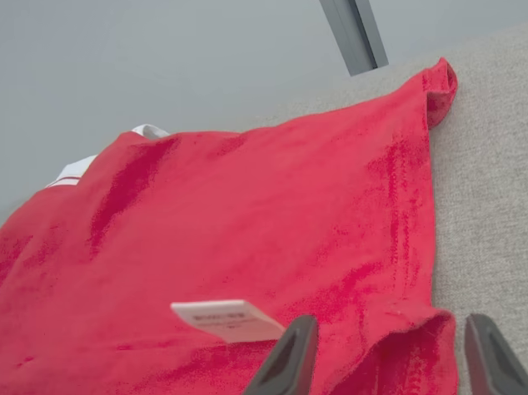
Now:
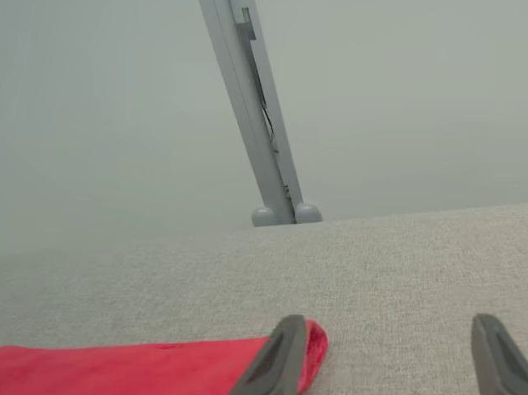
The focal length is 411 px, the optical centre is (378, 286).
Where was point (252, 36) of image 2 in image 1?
out of view
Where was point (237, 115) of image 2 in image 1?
out of view
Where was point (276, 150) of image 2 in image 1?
[352, 13]
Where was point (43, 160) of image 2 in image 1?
[139, 73]
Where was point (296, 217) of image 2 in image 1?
hidden
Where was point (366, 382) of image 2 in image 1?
out of view
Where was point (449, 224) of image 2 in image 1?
out of view
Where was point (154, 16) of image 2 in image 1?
out of view
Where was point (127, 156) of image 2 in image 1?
[211, 52]
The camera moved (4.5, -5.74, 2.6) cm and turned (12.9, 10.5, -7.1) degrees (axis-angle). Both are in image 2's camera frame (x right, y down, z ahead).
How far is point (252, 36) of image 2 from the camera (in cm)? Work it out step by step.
Same point in image 1: out of view, so can't triangulate
Depth ≈ 53.0 cm
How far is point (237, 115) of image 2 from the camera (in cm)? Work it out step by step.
Same point in image 1: out of view, so can't triangulate
Depth ≈ 58.9 cm
